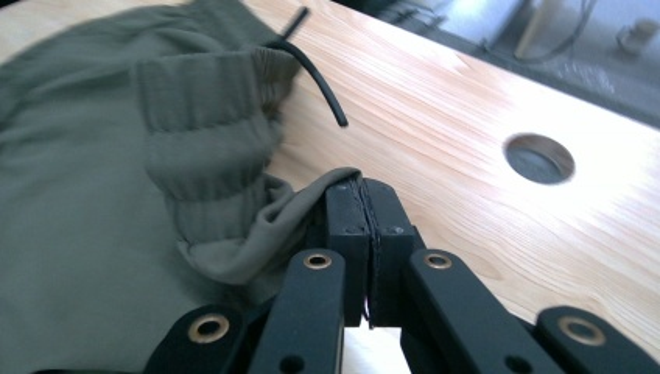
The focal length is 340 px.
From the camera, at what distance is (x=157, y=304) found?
195 millimetres

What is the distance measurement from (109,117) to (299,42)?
184 millimetres

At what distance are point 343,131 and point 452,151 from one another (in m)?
0.08

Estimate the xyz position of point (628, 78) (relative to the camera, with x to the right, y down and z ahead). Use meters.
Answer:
(1.167, -0.421, 1.314)

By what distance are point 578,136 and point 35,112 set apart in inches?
17.05

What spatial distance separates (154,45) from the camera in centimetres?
30.8

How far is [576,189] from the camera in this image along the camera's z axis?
232 mm

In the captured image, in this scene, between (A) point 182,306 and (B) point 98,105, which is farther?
(B) point 98,105

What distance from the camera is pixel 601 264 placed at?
0.20 meters

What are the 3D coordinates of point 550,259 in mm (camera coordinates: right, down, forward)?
(135, 44, 205)

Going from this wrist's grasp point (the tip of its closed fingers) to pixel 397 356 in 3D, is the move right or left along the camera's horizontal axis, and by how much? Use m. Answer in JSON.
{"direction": "right", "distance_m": 0.027}

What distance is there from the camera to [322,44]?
0.34 metres

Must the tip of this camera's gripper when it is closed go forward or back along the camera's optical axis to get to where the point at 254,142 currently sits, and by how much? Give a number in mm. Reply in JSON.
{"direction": "forward", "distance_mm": 38}

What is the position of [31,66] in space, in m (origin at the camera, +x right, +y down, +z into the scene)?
(-0.264, -0.107, 0.298)

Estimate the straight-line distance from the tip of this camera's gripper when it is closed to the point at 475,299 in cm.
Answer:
5.7

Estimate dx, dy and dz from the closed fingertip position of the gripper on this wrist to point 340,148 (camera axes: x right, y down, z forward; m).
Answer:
(-0.001, -0.035, 0.146)

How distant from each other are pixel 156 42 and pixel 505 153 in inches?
12.42

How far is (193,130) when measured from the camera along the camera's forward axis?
142mm

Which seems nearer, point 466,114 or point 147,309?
point 147,309

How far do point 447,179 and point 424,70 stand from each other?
0.399 ft

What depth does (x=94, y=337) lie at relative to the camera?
7.30 inches

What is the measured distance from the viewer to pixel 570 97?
285 mm

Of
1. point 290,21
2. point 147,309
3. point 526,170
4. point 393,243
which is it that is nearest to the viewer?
point 393,243

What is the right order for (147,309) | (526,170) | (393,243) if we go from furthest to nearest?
(526,170), (147,309), (393,243)

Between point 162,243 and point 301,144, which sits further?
point 301,144

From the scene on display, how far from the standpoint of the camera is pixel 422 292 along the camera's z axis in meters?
0.07

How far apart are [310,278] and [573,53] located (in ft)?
5.88
